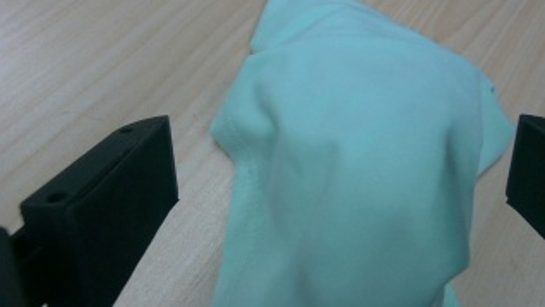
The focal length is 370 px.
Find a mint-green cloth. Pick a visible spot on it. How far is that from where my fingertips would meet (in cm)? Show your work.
Where the fingertips would meet: pixel (343, 127), depth ≈ 11.4 cm
Mint-green cloth: pixel (352, 162), depth ≈ 10.3 cm
Ahead = object depth - fingertip depth = 10.3 - 11.4 = -1.1 cm
Right of the fingertips ≈ 0.2 cm
Down from the fingertips ≈ 0.9 cm
Straight-line distance = sqrt(ahead^2 + right^2 + down^2) = sqrt((-1.1)^2 + 0.2^2 + 0.9^2) = 1.4 cm
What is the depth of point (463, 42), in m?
0.203
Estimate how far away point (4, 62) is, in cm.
17.8
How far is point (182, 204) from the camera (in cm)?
15.3
